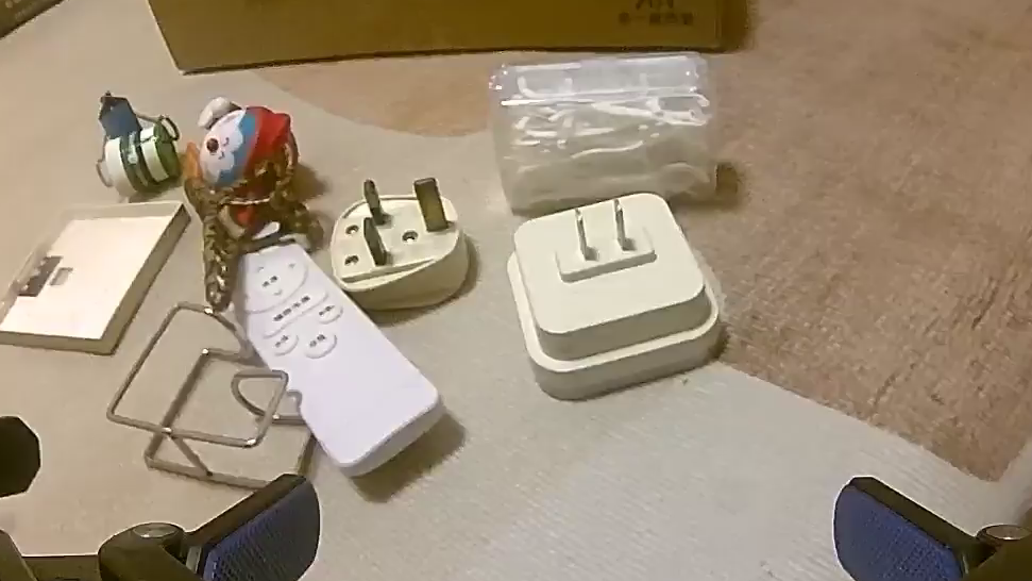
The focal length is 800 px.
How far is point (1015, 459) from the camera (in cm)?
22.1
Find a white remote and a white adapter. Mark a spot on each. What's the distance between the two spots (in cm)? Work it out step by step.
White remote: pixel (368, 403), depth ≈ 24.1 cm
White adapter: pixel (616, 302), depth ≈ 24.7 cm
Offset in the image plane ≈ 8.4 cm
Depth offset = 24.7 - 24.1 = 0.6 cm
Distance = √(offset in the image plane² + depth offset²) = √(8.4² + 0.6²) = 8.4 cm
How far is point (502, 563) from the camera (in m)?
0.22
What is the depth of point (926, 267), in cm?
27.5
